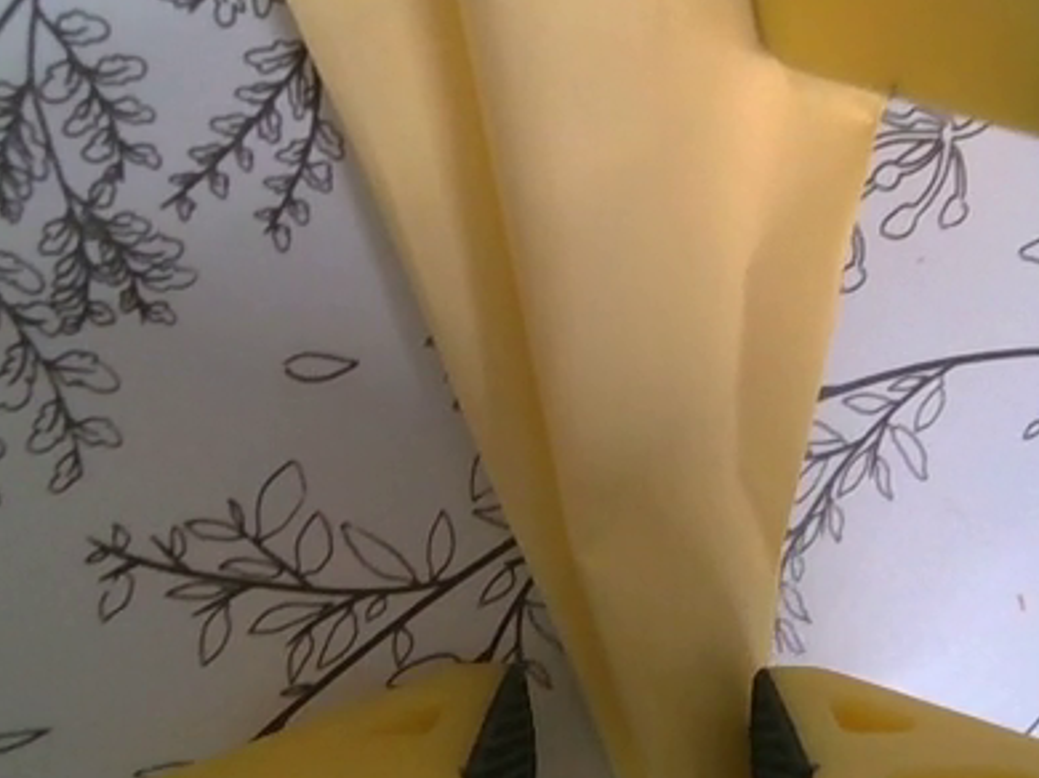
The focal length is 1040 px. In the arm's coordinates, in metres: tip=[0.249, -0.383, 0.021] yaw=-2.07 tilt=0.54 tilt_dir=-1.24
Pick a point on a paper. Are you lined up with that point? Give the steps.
Paper: pixel (611, 227)
Spot straight below the gripper: (629, 705)
Error right in the image ≈ -0.002 m
Error up in the image ≈ 0.043 m
Image right, in the arm's axes = (cos(yaw), sin(yaw)) = (cos(-2.07), sin(-2.07)) = (-0.479, -0.878)
Image up, in the arm's axes = (-sin(yaw), cos(yaw)) = (0.878, -0.479)
Move = error right × image right + error up × image up = -0.002 × (-0.479, -0.878) + 0.043 × (0.878, -0.479) = (0.039, -0.019) m
New position = tip + move = (0.249, -0.383) + (0.039, -0.019) = (0.288, -0.402) m
Length of the move = √(0.039² + (-0.019)²) = 0.043 m
Lined up (within 0.02 m)? 0.043 ≥ 0.02, so no
